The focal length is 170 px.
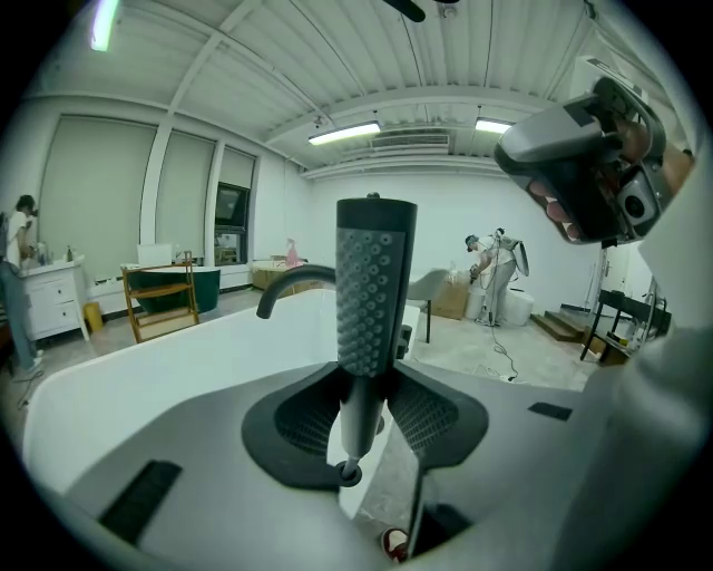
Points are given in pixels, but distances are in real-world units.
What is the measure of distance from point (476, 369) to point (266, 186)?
414.8 cm

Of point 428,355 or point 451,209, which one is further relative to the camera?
point 451,209

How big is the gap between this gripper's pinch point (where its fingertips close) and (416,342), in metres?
1.733

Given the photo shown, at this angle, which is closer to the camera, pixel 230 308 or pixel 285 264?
pixel 285 264

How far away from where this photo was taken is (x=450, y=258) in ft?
9.411

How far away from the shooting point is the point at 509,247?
5.917ft

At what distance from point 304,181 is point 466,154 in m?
3.521

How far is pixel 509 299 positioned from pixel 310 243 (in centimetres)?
424.8

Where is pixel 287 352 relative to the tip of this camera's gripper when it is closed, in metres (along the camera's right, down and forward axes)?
(-0.423, 0.350, 0.789)

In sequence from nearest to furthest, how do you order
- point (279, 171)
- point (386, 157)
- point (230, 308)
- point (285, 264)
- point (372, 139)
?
1. point (285, 264)
2. point (230, 308)
3. point (372, 139)
4. point (386, 157)
5. point (279, 171)

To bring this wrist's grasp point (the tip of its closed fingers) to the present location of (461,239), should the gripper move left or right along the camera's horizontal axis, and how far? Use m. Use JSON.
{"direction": "right", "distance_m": 1.854}

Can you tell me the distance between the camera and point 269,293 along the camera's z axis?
0.244 meters

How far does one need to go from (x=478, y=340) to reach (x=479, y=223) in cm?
210.2

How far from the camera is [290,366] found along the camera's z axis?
35.64 inches

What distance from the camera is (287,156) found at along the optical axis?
2.773 m

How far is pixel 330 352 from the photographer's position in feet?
3.440

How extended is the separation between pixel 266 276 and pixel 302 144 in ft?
8.564

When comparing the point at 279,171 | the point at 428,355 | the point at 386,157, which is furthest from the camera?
the point at 279,171

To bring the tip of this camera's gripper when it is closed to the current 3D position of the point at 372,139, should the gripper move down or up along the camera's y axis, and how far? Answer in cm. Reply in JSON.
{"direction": "up", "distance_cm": 239.9}

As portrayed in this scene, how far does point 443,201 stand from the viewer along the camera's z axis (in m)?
2.730

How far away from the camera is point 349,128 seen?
1852 millimetres

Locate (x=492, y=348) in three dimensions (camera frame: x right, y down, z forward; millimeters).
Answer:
(1496, 725, 1526)

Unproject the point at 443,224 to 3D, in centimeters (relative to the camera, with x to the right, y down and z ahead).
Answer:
(155.6, -108.9, 281.3)

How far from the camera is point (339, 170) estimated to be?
3037 mm

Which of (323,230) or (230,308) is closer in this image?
(230,308)

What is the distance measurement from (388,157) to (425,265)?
2093 millimetres

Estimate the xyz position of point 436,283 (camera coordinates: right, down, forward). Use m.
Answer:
(0.621, 0.000, 1.289)
